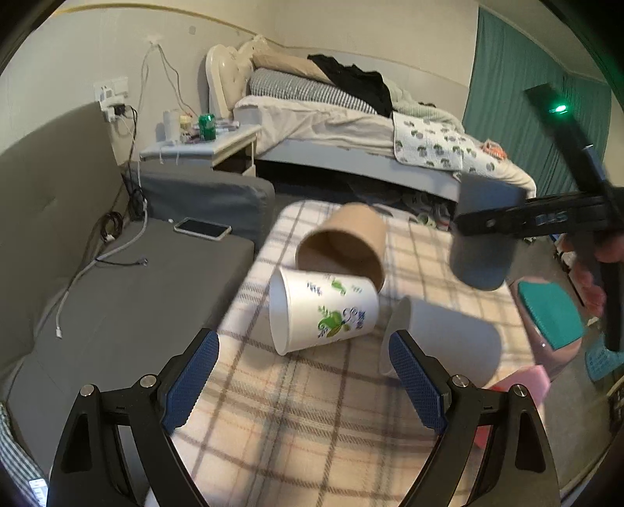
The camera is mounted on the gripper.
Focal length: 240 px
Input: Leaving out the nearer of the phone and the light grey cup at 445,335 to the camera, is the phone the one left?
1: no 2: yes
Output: 2
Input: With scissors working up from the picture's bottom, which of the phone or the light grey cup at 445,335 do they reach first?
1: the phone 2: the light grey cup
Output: 2
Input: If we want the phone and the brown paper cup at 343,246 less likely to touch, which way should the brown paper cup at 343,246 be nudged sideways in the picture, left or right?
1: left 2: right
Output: 2
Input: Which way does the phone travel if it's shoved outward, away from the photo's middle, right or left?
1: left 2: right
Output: 1
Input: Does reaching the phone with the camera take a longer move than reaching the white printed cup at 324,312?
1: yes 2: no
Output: 1
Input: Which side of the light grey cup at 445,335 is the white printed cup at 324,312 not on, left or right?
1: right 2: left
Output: 1
